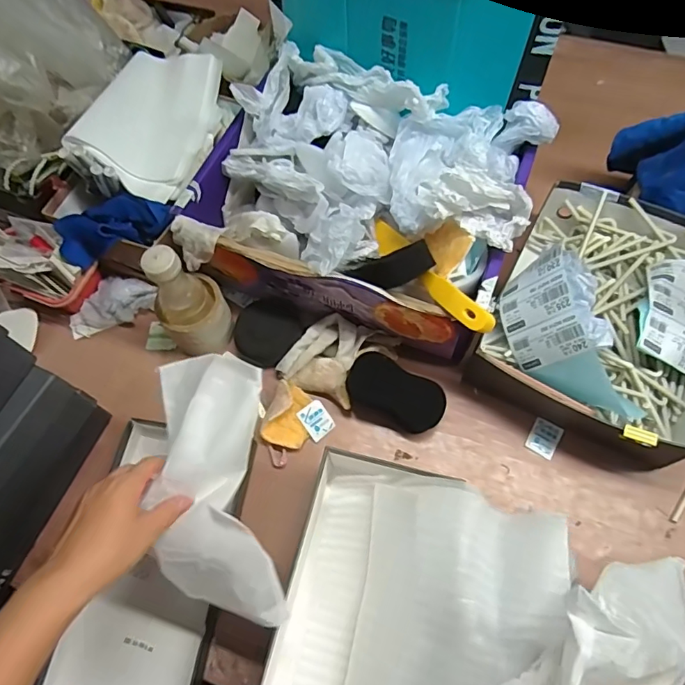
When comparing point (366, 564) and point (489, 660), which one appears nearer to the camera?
point (489, 660)

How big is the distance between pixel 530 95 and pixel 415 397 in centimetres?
39.3

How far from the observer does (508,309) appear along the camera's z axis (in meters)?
0.639

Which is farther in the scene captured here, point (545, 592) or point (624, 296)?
point (624, 296)

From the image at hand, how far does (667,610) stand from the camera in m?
0.410

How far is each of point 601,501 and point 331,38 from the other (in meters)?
0.674

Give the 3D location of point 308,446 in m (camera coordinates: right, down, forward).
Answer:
(-0.043, 0.133, 0.632)

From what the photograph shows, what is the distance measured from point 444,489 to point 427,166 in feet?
1.246

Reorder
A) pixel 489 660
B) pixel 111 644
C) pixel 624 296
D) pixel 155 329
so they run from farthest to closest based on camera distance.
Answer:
pixel 155 329, pixel 624 296, pixel 111 644, pixel 489 660

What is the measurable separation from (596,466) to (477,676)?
31.8cm

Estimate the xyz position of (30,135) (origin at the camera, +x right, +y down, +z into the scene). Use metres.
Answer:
(-0.430, -0.286, 0.684)

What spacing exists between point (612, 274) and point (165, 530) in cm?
62.5

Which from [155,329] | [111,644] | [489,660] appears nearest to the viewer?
[489,660]

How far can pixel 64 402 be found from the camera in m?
0.517

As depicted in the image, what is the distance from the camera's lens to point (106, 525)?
393mm

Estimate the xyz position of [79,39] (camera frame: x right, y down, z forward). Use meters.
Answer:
(-0.376, -0.433, 0.708)

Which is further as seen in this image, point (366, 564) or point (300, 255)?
point (300, 255)

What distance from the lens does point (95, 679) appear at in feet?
1.711

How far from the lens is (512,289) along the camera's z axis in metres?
0.644

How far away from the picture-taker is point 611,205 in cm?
67.8

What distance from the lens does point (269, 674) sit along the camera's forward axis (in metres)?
0.530

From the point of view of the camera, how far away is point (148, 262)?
554 mm

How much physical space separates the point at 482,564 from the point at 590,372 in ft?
0.820
